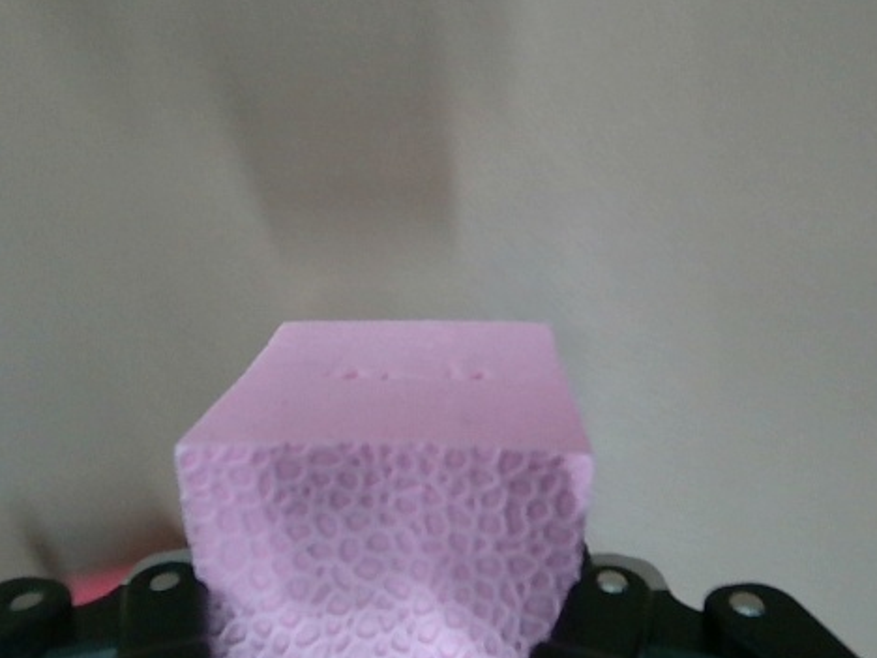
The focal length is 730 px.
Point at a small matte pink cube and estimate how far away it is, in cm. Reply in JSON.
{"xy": [386, 482], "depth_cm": 10.5}
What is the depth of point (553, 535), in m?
0.11
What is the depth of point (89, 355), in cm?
26.8
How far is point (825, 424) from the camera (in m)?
0.28
